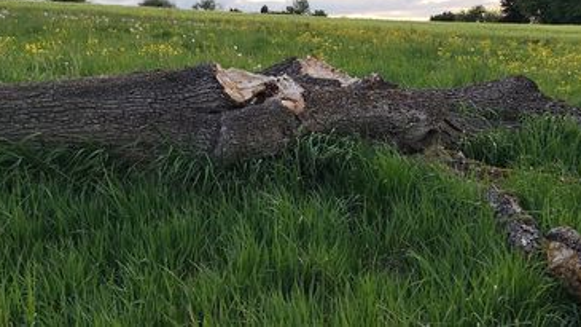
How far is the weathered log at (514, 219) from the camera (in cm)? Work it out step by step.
Edges: (493, 185), (534, 253)
Actual size ≈ 39.8 cm
Size in the image = √((534 - 493)² + (253 - 185)²) = 79 px
Focal length ≈ 730 px
Distance = focal length × actual size / size in the image = 730 × 39.8 / 79 = 367.8 cm
